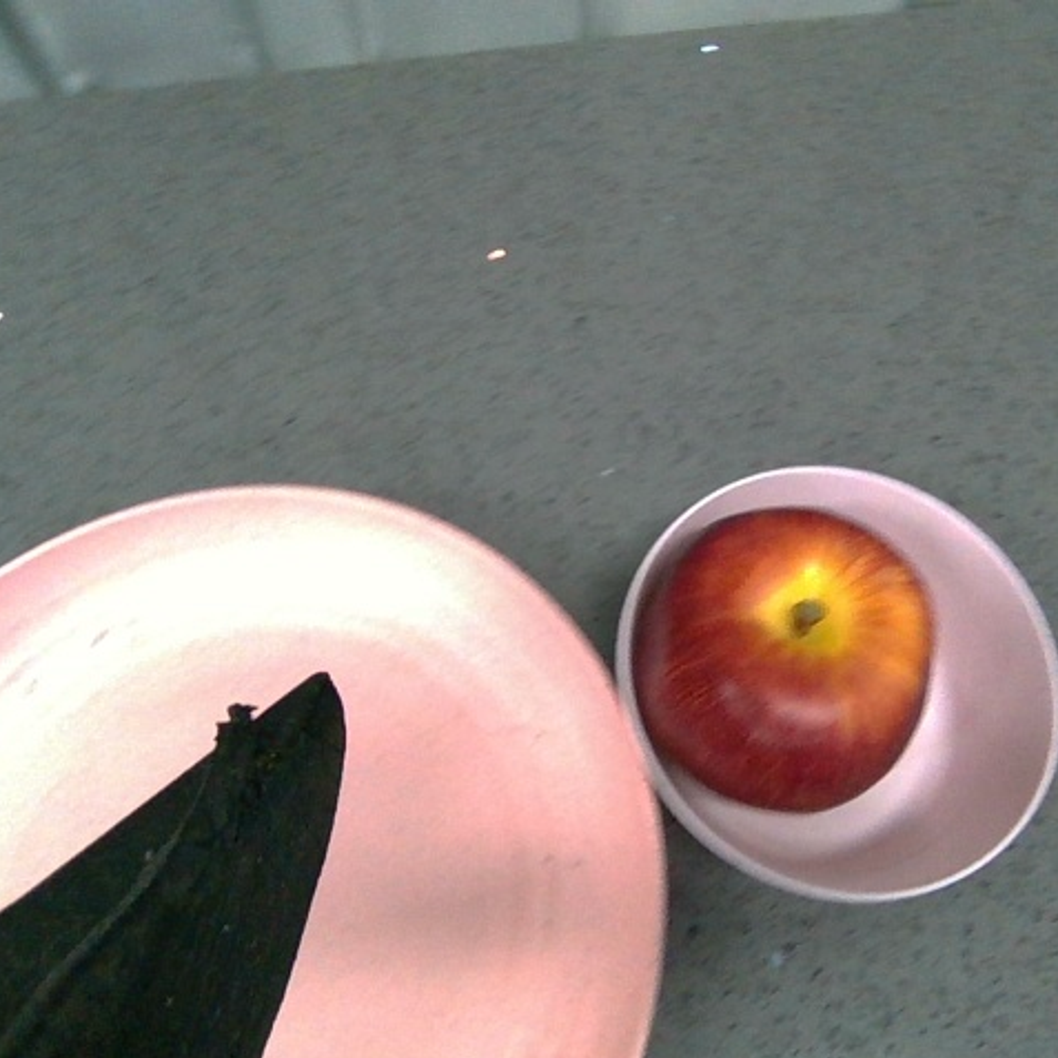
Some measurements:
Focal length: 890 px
Ignoring how they appear in the image, which is smaller: the bowl at pixel (970, 777) or the apple?
The apple

Toward the bowl at pixel (970, 777): must the apple shift left or right in the frame?
Right

In the wrist camera image, does the plate at pixel (489, 914) need to be moved right or left to be at the apple?
Right

